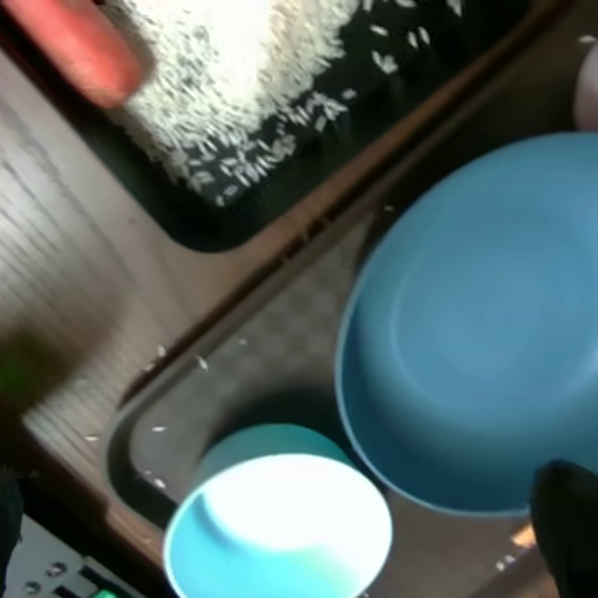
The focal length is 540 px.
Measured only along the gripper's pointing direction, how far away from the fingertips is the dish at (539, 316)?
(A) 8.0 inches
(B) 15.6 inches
(A)
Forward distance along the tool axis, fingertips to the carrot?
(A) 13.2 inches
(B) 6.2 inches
(B)
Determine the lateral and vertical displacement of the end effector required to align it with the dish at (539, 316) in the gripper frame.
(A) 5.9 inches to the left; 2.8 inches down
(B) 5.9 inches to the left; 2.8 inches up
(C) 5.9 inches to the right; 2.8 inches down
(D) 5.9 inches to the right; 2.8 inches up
(C)
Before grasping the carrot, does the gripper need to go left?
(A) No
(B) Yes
(B)
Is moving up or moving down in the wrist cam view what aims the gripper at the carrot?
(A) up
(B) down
(A)
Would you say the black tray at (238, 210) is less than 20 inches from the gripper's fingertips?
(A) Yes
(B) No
(A)
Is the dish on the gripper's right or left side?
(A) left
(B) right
(B)
